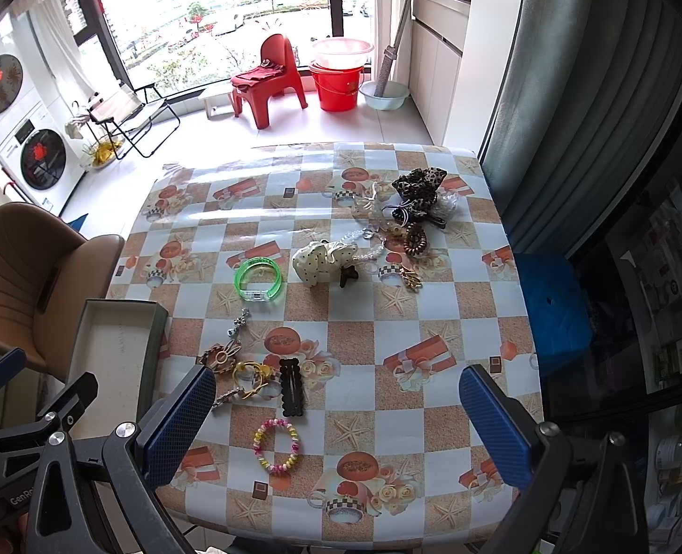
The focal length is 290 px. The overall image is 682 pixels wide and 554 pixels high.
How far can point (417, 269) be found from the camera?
0.46 m

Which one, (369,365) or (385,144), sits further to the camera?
(385,144)

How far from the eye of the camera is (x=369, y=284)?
449mm

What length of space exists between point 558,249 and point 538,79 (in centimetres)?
50.8

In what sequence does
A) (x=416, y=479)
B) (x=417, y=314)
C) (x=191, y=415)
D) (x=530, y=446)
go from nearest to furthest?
(x=530, y=446) → (x=191, y=415) → (x=416, y=479) → (x=417, y=314)

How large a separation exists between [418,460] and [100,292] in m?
0.87

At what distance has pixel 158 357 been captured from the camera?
1.293 feet

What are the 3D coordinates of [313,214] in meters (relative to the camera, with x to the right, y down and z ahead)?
(-0.051, -0.116, 0.523)

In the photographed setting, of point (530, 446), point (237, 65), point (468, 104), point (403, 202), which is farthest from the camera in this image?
point (237, 65)

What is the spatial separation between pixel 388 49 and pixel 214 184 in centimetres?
160.3

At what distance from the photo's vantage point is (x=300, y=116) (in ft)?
5.61

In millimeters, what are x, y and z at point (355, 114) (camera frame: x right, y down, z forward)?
(101, -1075, 1692)

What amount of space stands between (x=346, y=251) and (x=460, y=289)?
193 mm

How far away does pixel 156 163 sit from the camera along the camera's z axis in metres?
1.59

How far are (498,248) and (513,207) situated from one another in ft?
0.64

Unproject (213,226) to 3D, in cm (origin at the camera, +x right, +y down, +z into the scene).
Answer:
(-24.8, -9.9, 52.0)

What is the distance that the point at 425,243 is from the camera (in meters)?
0.46

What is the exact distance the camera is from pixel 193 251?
495 millimetres

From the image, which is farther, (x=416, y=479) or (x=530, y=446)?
(x=416, y=479)

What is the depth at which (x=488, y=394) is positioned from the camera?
0.09 meters

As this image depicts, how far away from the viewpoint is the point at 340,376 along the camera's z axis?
1.253ft

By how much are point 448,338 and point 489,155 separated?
429 millimetres

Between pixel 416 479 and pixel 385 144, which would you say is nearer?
pixel 416 479
